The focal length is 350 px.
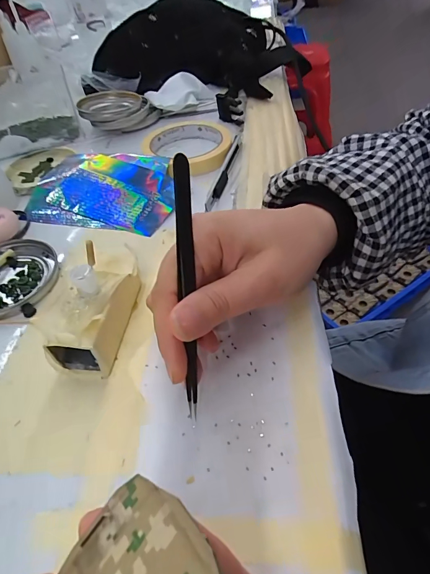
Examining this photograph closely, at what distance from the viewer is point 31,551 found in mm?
156

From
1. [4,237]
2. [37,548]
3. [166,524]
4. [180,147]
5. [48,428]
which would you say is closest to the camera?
[166,524]

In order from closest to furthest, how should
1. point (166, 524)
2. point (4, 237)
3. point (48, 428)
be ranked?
point (166, 524) < point (48, 428) < point (4, 237)

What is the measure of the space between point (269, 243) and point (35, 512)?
0.174 metres

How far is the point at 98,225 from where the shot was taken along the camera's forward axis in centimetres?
31.8

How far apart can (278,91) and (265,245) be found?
0.413 metres

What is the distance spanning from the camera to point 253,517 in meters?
0.156

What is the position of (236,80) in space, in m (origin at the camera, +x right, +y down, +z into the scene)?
(0.028, -0.274, 0.466)

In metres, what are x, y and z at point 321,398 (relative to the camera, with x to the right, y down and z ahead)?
(0.059, 0.062, 0.195)

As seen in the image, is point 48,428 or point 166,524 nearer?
point 166,524

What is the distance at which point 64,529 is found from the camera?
0.526ft

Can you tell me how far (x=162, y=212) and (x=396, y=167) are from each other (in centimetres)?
18.5

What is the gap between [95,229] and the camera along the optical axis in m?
0.313

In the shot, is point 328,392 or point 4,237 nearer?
point 328,392

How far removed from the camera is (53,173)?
362mm

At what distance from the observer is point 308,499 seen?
16.0 cm

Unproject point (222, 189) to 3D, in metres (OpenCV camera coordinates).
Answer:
(0.007, -0.092, 0.331)

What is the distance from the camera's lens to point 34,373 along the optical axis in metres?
0.217

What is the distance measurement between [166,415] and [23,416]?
0.083m

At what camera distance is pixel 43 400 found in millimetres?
205

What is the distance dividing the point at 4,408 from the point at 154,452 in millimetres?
96

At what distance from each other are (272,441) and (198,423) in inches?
1.56

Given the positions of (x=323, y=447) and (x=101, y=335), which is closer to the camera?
(x=323, y=447)
